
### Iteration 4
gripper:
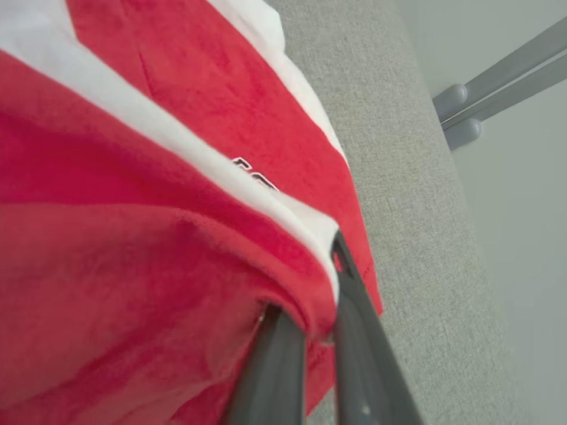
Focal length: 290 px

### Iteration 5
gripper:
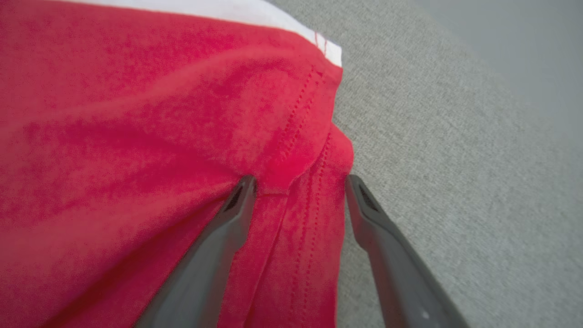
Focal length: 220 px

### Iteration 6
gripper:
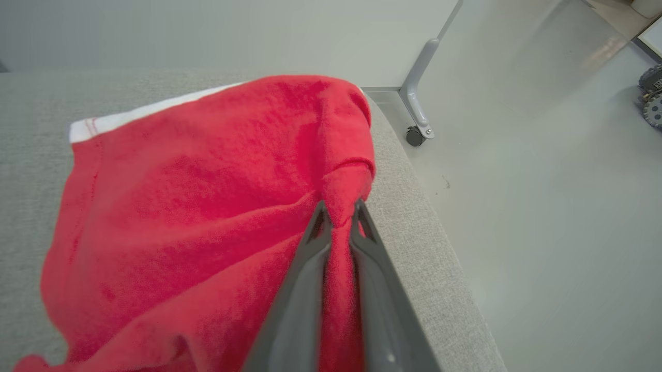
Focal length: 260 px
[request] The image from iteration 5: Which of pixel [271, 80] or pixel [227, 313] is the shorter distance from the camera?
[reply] Pixel [227, 313]
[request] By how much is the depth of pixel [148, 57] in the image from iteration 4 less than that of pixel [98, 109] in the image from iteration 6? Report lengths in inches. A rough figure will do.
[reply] 3 inches
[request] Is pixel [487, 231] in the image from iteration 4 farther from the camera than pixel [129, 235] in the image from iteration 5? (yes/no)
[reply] Yes
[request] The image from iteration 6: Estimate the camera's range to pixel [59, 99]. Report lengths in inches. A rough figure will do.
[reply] 7 inches
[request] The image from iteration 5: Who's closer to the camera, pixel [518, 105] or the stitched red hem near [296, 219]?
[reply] The stitched red hem near [296, 219]
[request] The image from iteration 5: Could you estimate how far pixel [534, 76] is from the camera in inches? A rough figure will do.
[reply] 7 inches
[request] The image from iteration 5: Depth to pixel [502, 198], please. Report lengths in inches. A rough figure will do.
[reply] 5 inches
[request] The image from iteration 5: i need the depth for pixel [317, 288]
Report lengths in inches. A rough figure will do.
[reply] 4 inches
